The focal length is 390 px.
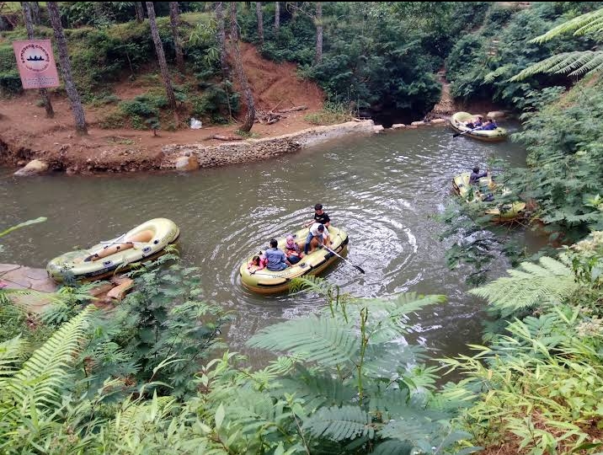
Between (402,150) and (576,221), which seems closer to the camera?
(576,221)

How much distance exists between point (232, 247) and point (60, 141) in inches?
397

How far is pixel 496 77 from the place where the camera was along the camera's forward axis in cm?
2111

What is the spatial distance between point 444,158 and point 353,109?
745cm

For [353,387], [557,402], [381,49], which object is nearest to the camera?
[353,387]

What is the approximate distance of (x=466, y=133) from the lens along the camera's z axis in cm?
1720

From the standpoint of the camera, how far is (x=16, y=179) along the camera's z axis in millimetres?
13781

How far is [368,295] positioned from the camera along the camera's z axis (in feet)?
24.7

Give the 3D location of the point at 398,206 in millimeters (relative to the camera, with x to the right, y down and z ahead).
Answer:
(2796, -617, 11102)

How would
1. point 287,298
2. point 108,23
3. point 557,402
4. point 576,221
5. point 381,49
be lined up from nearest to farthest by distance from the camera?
point 557,402 < point 576,221 < point 287,298 < point 108,23 < point 381,49

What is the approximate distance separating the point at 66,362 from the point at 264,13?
24.4 meters

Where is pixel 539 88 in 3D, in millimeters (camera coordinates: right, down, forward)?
(12261, -7183, 19906)

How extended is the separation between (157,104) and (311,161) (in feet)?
23.7

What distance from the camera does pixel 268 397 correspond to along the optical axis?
1.68m

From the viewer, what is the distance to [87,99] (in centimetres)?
1711

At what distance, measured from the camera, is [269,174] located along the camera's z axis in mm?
14117

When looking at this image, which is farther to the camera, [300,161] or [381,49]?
[381,49]

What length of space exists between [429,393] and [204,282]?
6.79 metres

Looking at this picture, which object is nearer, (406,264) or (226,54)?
(406,264)

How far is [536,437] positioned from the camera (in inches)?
76.1

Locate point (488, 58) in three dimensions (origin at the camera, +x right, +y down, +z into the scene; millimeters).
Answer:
(10218, -9249, 21156)

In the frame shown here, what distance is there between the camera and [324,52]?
73.0 feet

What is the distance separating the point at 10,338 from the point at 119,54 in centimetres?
1747
